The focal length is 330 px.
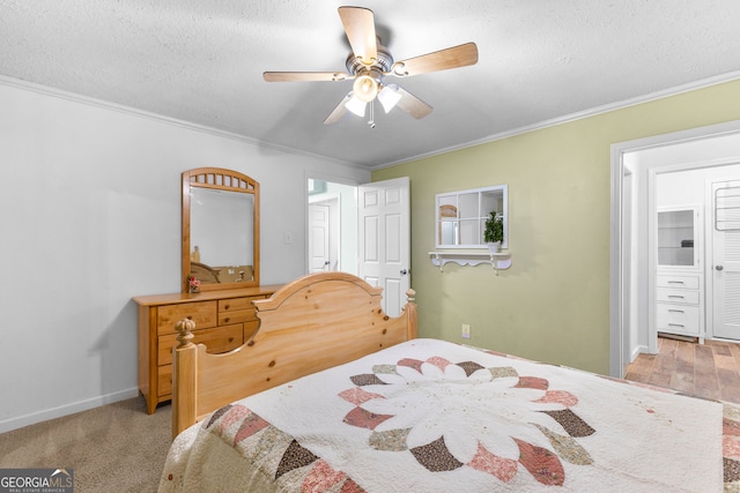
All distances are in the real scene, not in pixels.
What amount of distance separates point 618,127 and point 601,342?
5.43ft

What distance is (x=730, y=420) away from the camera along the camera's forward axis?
43.2 inches

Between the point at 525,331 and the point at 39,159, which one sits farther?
the point at 525,331

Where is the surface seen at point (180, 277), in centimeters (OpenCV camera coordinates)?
(-163, 27, 287)

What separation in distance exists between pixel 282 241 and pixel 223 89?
1.62 m

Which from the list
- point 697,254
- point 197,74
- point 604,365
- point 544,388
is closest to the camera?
point 544,388

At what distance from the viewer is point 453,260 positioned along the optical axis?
354cm

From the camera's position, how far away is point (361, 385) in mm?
1356

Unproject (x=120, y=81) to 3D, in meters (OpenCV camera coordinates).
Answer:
(-1.64, -1.09, 2.19)

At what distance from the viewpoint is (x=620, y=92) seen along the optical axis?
234cm

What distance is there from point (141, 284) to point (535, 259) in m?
3.32

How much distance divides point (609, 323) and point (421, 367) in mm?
1886

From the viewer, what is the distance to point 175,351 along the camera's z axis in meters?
1.27

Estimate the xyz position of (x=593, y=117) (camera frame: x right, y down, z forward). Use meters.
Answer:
(1.77, -1.03, 2.64)

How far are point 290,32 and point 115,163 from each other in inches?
72.6

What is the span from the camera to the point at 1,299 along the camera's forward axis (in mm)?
2137

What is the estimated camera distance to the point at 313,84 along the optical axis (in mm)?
2191

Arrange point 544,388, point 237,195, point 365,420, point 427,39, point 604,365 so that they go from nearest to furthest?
point 365,420 → point 544,388 → point 427,39 → point 604,365 → point 237,195

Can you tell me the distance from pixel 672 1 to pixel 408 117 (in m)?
1.64

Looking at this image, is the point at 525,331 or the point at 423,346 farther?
the point at 525,331

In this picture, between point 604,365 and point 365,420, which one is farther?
point 604,365

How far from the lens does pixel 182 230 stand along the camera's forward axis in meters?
2.87

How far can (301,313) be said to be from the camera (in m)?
1.67
